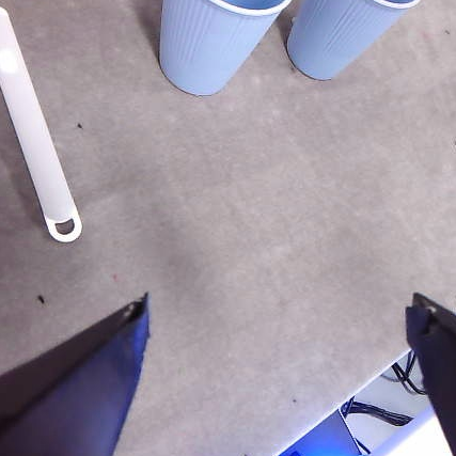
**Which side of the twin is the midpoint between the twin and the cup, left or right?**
right

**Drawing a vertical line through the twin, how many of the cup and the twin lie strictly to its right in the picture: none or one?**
one

